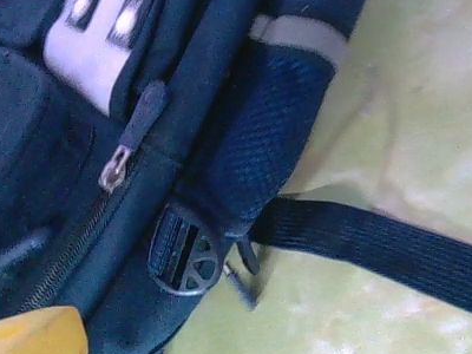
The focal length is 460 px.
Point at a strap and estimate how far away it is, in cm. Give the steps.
Position in the image: (425, 260)
Edges: (418, 291), (435, 234)
Apparent size = √((435 − 418)² + (291 − 234)²) = 59 px
Actual size ≈ 2.4 cm
Depth = focal length × actual size / apparent size = 460 × 2.4 / 59 = 18.7 cm
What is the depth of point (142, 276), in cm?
18.7
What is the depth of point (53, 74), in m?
0.25
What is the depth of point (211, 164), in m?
0.19
